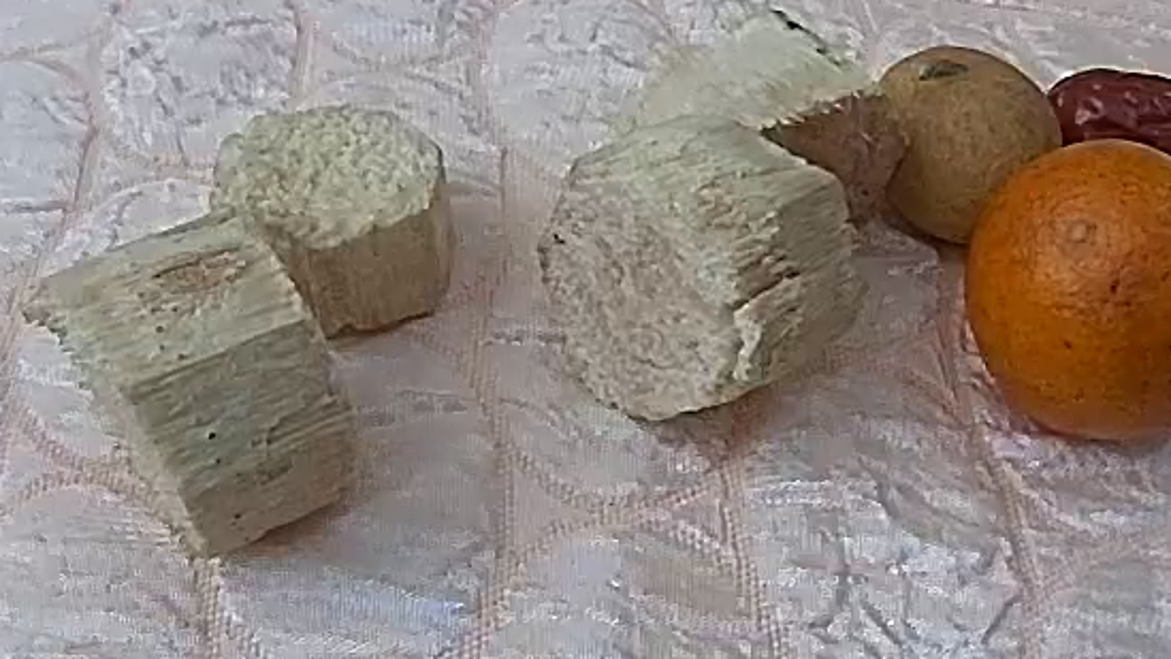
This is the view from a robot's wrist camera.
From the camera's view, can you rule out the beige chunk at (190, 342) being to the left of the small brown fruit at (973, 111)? no
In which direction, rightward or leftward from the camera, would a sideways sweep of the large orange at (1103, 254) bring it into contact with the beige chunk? leftward
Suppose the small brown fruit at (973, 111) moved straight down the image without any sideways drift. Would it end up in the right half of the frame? yes
